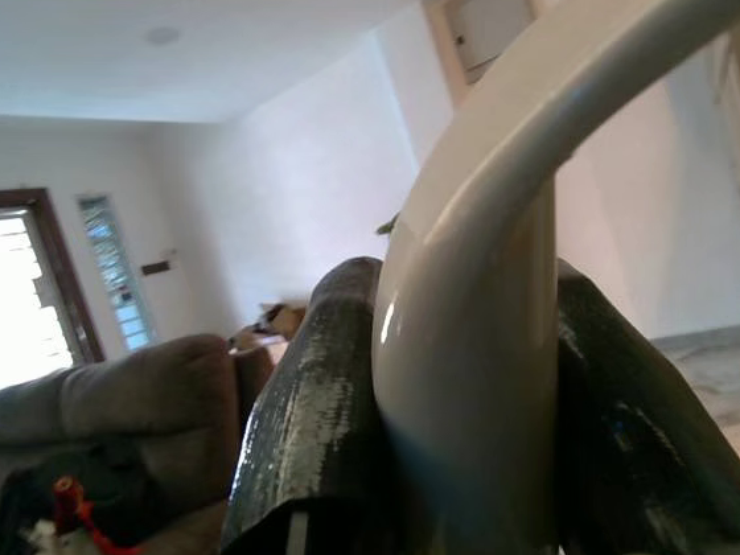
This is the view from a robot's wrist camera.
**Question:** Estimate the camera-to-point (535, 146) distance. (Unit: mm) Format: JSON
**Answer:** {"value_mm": 73}

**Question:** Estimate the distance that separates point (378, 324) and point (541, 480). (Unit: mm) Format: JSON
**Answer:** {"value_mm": 26}

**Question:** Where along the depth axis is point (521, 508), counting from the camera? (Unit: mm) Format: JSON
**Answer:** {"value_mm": 61}

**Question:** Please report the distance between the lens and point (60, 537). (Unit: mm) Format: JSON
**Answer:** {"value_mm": 1201}

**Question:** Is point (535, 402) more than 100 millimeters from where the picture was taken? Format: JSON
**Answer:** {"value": false}

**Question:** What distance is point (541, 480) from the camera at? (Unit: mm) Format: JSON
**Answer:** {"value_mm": 61}

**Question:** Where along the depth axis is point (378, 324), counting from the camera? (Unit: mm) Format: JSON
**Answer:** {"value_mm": 61}

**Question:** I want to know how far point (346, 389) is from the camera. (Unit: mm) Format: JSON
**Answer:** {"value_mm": 61}

